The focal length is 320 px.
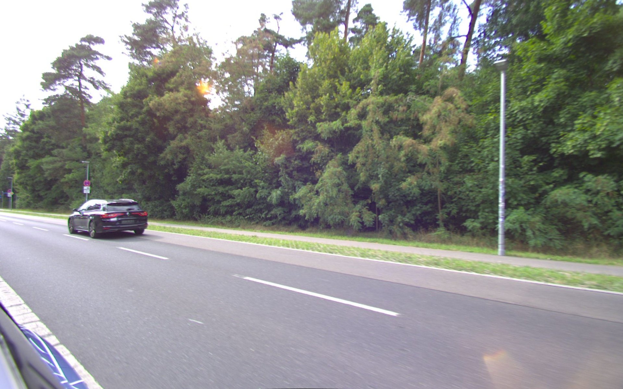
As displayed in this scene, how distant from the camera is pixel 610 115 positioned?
10.2 metres

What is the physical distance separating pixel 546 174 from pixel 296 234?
420 inches

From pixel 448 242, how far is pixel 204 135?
17589 mm

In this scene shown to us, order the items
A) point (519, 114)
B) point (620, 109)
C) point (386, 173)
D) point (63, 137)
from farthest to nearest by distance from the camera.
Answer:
point (63, 137) → point (386, 173) → point (519, 114) → point (620, 109)

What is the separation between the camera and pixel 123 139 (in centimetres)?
2619

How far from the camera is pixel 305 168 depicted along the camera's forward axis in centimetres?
1887

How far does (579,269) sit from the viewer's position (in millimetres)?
7140

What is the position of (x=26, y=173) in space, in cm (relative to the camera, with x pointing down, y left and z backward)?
(-300, 4394, -5077)

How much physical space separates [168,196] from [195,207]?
6.10 meters

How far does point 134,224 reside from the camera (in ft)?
36.1

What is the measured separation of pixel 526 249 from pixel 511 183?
7.10ft

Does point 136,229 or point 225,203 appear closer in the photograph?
point 136,229

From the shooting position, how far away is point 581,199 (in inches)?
358

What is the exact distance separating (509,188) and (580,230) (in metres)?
2.65

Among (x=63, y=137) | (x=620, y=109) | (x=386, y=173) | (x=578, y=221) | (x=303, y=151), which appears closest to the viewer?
(x=620, y=109)

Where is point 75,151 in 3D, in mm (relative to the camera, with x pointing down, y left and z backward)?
(-5320, 29887, -41899)

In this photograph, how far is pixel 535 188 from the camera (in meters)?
12.3

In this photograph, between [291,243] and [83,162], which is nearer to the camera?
[291,243]

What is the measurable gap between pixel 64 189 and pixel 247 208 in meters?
35.2

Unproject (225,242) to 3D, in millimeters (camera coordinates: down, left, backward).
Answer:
(1629, 2757, -10953)

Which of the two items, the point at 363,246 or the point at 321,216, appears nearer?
the point at 363,246

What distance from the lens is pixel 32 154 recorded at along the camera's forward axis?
47.5 metres

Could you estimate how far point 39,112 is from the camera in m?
49.2
